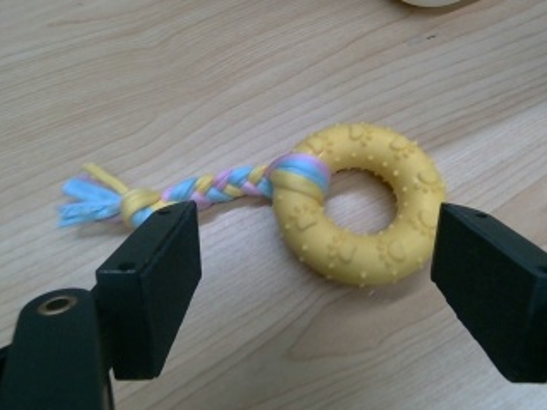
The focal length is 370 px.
[request] Now find how far point (x=464, y=356) is from point (x=317, y=337). Give it in cm. Answer in a sentence.
[reply] A string stretched from point (x=317, y=337) to point (x=464, y=356) would measure 5.5 cm.
[request] nearer the camera? point (x=520, y=298) or point (x=317, y=337)
Answer in a sentence.
[reply] Point (x=520, y=298) and point (x=317, y=337) differ in depth, and the closer of them is point (x=520, y=298).
[request] What's the depth to point (x=472, y=123) in cm? Answer in a sentence.
[reply] From where the picture was taken, point (x=472, y=123) is about 17.7 cm away.
[request] Distance, point (x=139, y=325) to point (x=472, y=123) in cm? Answer in a sentence.
[reply] Measured point to point, point (x=139, y=325) and point (x=472, y=123) are 17.4 cm apart.
[request] Could you estimate how far point (x=11, y=156) is from the camera in cm? Answer in a sentence.
[reply] From where the picture was taken, point (x=11, y=156) is about 18.5 cm away.
[request] How far from the camera would you say point (x=464, y=356) is in cm? Answer in a sentence.
[reply] From the lens, point (x=464, y=356) is about 13.7 cm away.
[request] How far is point (x=431, y=241) from where the picture was taken in cm? Answer in a sentence.
[reply] The camera sees point (x=431, y=241) at a depth of 13.6 cm.
[request] distance camera point (x=139, y=325)
Give it in cm. Answer in a sentence.
[reply] The range from the camera to point (x=139, y=325) is 7.0 cm.
